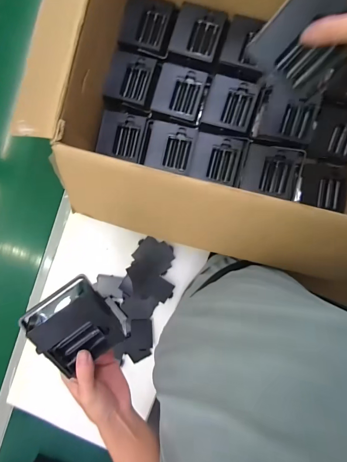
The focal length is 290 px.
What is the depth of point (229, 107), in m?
0.501
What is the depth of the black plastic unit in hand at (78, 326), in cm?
35.3
